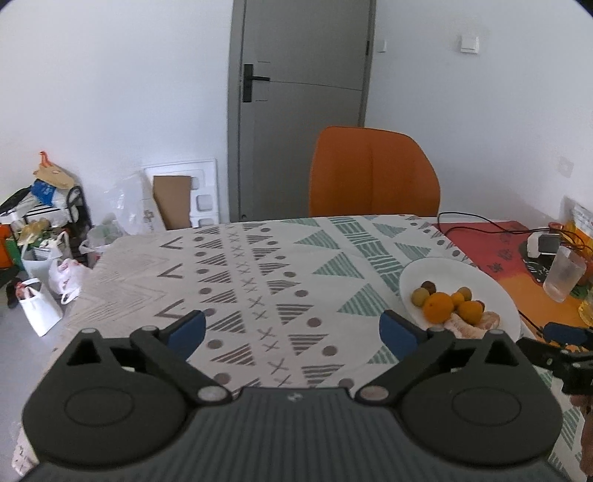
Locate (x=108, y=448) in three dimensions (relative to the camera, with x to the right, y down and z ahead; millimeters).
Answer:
(-37, 40, 34)

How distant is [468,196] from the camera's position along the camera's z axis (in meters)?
0.98

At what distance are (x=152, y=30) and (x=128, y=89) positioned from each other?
1.257ft

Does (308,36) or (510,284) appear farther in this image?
(308,36)

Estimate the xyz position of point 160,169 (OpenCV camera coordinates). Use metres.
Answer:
(-0.825, -0.480, 1.507)

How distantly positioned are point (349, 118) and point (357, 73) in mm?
319

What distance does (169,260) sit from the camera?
0.43 metres

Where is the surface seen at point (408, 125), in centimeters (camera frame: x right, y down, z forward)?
(61.0, -65.5, 128.7)

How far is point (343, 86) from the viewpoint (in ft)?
5.04

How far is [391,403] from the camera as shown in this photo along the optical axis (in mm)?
57

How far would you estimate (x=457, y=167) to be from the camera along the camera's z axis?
102.3cm

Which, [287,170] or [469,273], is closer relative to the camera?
[469,273]

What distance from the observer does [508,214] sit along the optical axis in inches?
31.09

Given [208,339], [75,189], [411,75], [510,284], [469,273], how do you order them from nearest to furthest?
1. [208,339]
2. [469,273]
3. [510,284]
4. [411,75]
5. [75,189]

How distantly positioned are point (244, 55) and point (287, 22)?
1.114ft

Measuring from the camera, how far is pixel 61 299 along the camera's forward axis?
1096mm

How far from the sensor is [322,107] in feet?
5.21

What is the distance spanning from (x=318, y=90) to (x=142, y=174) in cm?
119.4

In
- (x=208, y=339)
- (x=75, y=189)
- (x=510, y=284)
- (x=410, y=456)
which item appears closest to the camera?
(x=410, y=456)

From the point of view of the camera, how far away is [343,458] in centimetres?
4.0

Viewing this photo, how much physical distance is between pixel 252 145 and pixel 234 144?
11.8 centimetres

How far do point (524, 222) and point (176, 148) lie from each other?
5.845ft

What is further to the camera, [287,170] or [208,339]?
[287,170]
